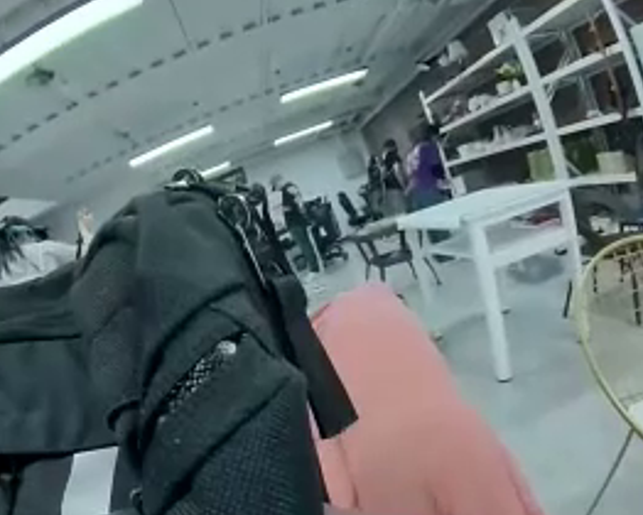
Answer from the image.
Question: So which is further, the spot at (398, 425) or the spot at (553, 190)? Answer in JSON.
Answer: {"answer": "spot at (553, 190)"}

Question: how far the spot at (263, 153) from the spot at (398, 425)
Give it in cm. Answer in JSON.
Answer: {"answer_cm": 619}

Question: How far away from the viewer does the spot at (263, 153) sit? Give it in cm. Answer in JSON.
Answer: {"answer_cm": 618}

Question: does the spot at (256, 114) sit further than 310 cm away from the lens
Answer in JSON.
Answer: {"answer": true}

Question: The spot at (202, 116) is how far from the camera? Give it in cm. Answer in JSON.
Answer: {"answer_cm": 528}

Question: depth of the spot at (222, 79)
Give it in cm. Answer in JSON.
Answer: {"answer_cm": 438}

